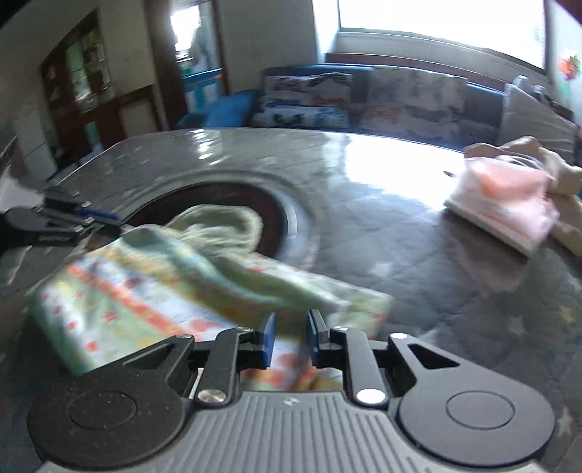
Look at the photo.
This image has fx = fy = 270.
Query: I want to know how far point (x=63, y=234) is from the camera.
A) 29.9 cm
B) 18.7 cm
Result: B) 18.7 cm
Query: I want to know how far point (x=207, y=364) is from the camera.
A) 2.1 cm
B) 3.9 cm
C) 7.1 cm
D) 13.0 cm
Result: C) 7.1 cm
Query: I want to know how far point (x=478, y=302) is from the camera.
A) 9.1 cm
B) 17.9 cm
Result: B) 17.9 cm
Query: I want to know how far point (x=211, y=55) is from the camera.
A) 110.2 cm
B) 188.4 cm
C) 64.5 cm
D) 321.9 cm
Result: D) 321.9 cm
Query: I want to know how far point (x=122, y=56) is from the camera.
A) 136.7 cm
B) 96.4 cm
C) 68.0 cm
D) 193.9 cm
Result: D) 193.9 cm
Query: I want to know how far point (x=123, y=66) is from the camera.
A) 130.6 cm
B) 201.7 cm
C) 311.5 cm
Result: B) 201.7 cm
